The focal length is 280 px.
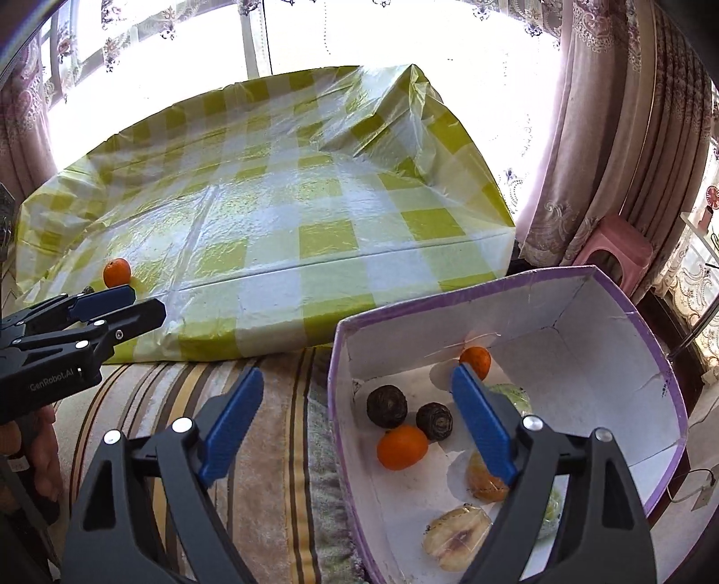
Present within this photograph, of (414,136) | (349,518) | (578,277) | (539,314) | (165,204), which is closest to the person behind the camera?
(349,518)

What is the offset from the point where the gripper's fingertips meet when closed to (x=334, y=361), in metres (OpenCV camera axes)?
(-0.017, 0.006, 0.045)

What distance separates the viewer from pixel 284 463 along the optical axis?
144 millimetres

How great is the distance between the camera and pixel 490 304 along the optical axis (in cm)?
23.7

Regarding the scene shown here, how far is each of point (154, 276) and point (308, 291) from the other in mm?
196

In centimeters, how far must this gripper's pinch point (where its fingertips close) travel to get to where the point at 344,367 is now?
8.2

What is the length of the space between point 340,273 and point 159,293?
19.4 centimetres

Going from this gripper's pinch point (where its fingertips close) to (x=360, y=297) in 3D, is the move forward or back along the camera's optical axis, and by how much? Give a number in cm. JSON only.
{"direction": "forward", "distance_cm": 9.1}

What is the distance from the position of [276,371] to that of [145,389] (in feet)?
0.37

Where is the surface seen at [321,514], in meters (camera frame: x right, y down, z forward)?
(-0.022, 0.130, 0.126)

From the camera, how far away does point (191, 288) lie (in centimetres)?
23.8

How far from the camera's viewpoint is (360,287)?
226 mm

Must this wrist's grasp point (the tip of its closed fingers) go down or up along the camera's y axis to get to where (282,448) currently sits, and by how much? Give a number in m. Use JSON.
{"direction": "down", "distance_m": 0.060}

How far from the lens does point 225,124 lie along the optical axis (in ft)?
1.69

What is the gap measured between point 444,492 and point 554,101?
1113 mm

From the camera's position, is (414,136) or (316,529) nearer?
(316,529)

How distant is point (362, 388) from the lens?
0.907 feet

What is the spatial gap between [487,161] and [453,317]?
87.5 centimetres

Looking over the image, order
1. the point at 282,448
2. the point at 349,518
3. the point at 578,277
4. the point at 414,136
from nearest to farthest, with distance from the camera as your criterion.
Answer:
the point at 349,518 → the point at 282,448 → the point at 578,277 → the point at 414,136

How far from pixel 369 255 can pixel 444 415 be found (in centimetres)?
16.6

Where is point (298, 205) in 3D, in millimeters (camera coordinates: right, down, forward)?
(-73, -110, 320)

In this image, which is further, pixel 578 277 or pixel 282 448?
pixel 578 277

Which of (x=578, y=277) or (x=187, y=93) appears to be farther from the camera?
(x=187, y=93)

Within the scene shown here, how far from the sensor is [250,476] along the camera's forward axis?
128 mm

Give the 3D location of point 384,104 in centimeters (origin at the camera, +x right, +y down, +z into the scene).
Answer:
(4.0, -29.4, 35.1)

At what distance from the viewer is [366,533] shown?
0.11m

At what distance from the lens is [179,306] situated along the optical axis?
0.22 metres
